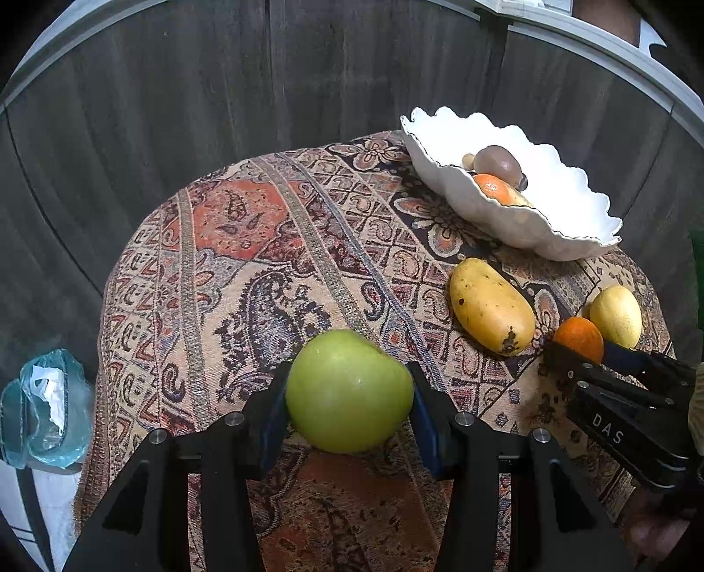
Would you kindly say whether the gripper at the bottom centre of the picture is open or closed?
Partly open, around a green fruit.
How far apart, point to point, are the patterned cloth at 263,246 and the surface at 413,248? No need to be exact.
About 0.12 m.
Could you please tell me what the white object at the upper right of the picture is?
It is a white bowl with a scalloped edge.
Tell me the distance from the viewpoint to the dark wood-panel wall at 175,110. No need to be exact.
About 0.23 m.
which of the surface at 394,300 and the green apple at 349,391 does the camera see from farther away
The surface at 394,300.
what depth is the patterned cloth at 263,246 at
No need to be exact.
About 0.21 m.
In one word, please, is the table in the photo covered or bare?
Covered
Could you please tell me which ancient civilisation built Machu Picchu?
Machu Picchu was built by the Inca civilisation.
